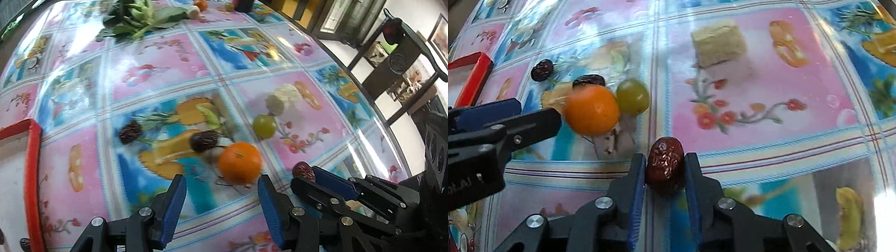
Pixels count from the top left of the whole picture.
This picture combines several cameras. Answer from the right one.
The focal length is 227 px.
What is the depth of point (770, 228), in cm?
6.5
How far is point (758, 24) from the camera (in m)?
0.175
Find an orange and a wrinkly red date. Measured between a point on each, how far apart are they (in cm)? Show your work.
Orange: pixel (591, 110), depth ≈ 12.8 cm
Wrinkly red date: pixel (665, 169), depth ≈ 11.0 cm
Difference across the image ≈ 5.2 cm
Depth difference = 12.8 - 11.0 = 1.8 cm
Straight-line distance = √(difference across the image² + depth difference²) = √(5.2² + 1.8²) = 5.5 cm
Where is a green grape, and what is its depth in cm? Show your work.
Location: (632, 96)
Edge pixels: (628, 79), (638, 115)
Span in the image = √((638 - 628)² + (115 - 79)²) = 37 px
Real span ≈ 2.5 cm
Distance from the camera = focal length × real span / span in the image = 227 × 2.5 / 37 = 15.3 cm
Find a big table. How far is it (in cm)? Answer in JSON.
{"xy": [795, 45], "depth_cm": 15.3}
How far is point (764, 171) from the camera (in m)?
0.115
